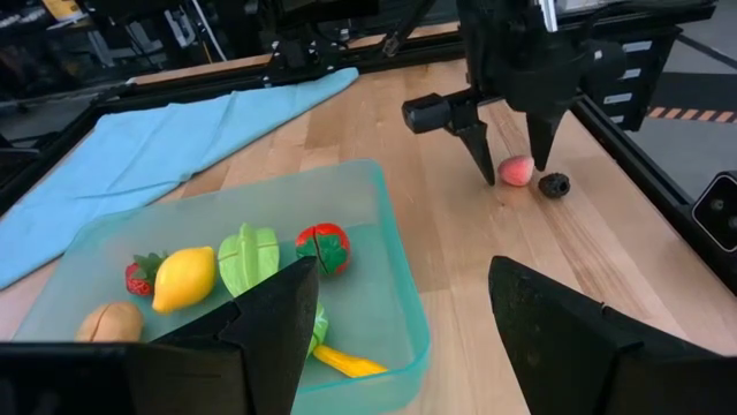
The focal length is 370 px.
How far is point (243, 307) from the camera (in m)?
0.07
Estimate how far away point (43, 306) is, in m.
0.25
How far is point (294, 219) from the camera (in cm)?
34.2
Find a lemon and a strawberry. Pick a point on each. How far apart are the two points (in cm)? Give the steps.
Lemon: pixel (185, 276), depth ≈ 28.8 cm
Strawberry: pixel (142, 270), depth ≈ 30.9 cm
Offset across the image ≈ 4.7 cm
Depth offset = 30.9 - 28.8 = 2.1 cm
Total distance = √(offset across the image² + depth offset²) = √(4.7² + 2.1²) = 5.1 cm
